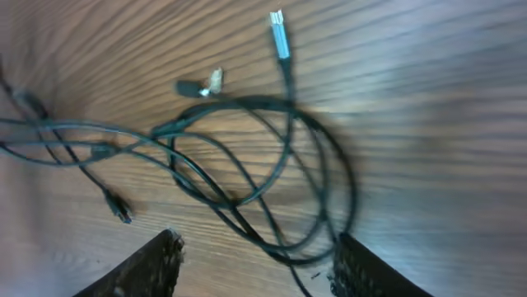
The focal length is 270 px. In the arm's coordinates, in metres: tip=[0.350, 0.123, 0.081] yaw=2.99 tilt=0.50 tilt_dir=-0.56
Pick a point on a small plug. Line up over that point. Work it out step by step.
Small plug: pixel (119, 207)
Going straight down, the gripper lands at: (324, 172)
Offset right in the image ≈ -0.216 m
Offset up in the image ≈ -0.075 m
Image right, in the arm's axes = (cos(yaw), sin(yaw)) = (cos(2.99), sin(2.99)) = (-0.989, 0.151)
Image up, in the arm's axes = (-sin(yaw), cos(yaw)) = (-0.151, -0.989)
Move = offset right · image right + offset up · image up = -0.216 · (-0.989, 0.151) + (-0.075) · (-0.151, -0.989) = (0.225, 0.042) m
Goal = tip + move = (0.350, 0.123) + (0.225, 0.042) = (0.575, 0.165) m
Distance to move = √(0.225² + 0.042²) = 0.229 m
Lined up before the move (within 0.02 m)? 0.229 ≥ 0.02, so no
